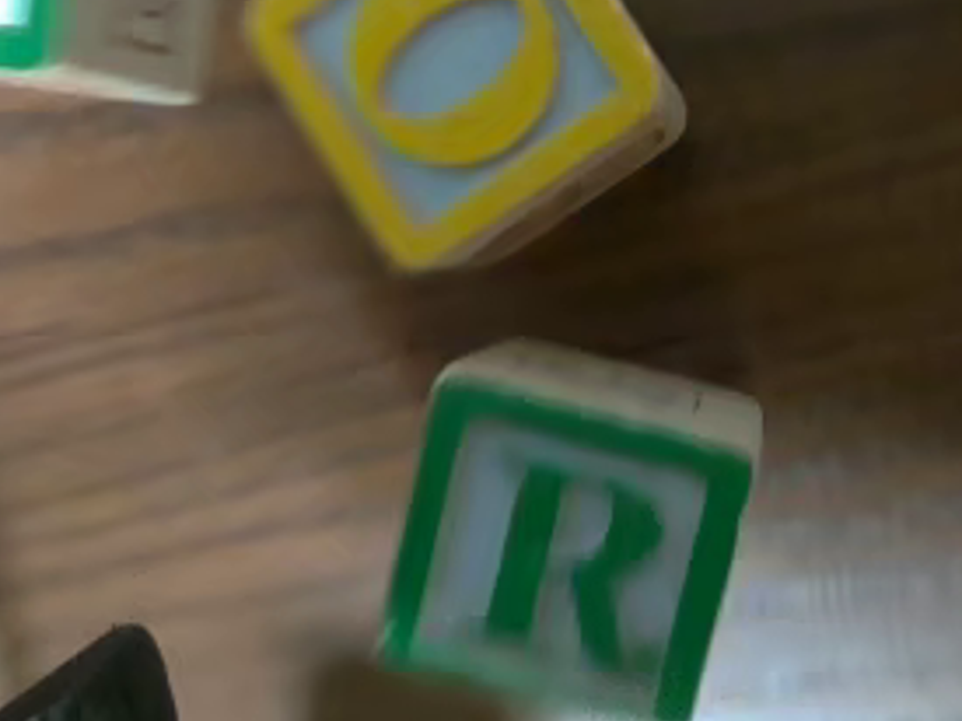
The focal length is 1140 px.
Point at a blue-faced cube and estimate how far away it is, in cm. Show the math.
Location: (592, 453)
Edges: (413, 493), (727, 564)
Apparent span = √((727 − 413)² + (564 − 493)²) = 322 px
True span ≈ 2.9 cm
Distance = focal length × true span / apparent span = 1140 × 2.9 / 322 = 10.3 cm
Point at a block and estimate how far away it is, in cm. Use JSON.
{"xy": [467, 78], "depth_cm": 10.5}
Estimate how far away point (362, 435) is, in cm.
13.9
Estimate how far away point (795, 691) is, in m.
0.13
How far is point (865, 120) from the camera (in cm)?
12.8
